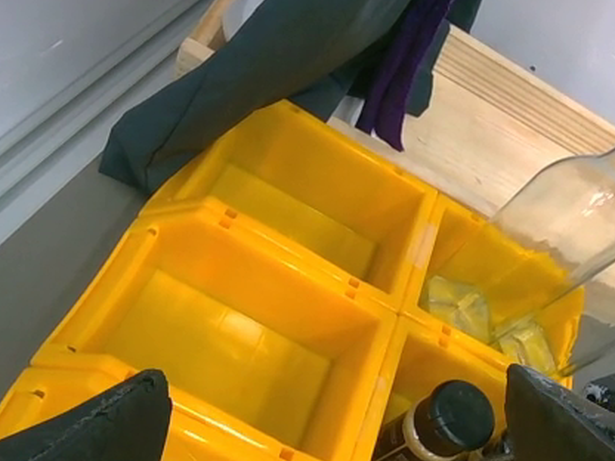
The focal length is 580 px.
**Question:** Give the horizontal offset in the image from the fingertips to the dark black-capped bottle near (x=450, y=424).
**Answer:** 6.3 centimeters right

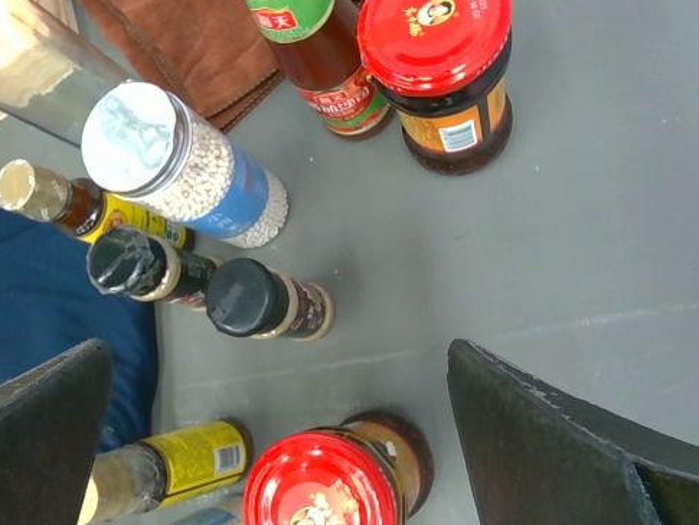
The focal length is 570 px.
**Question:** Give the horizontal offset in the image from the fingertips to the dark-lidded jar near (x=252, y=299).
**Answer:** 1.6 centimeters left

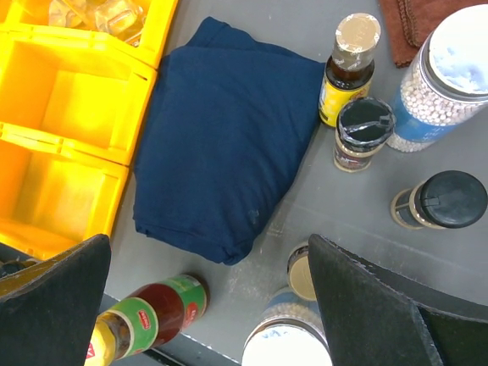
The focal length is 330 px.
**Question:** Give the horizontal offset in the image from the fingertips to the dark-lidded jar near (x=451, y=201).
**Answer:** 16.8 centimeters right

